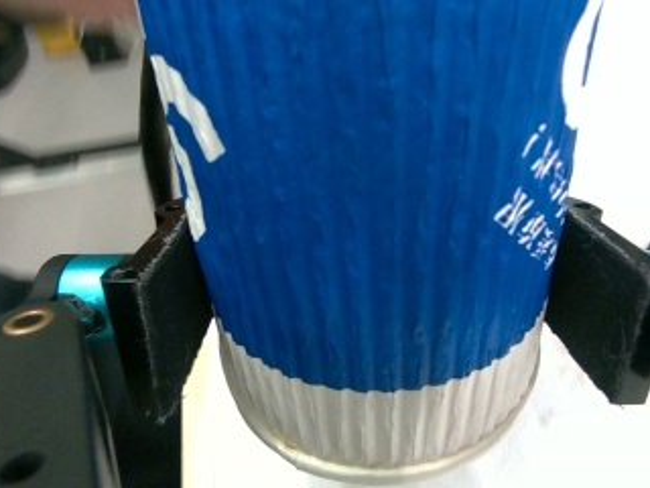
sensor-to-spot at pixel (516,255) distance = 66 mm
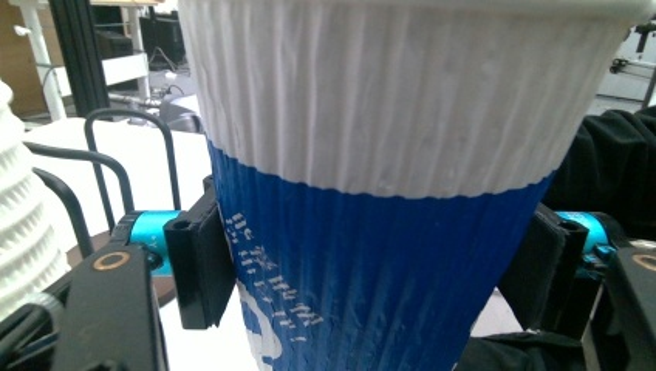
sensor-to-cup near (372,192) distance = 53 mm
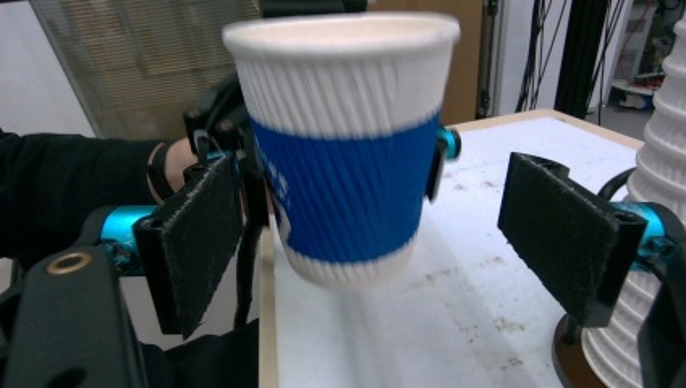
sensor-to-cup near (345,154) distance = 102 mm
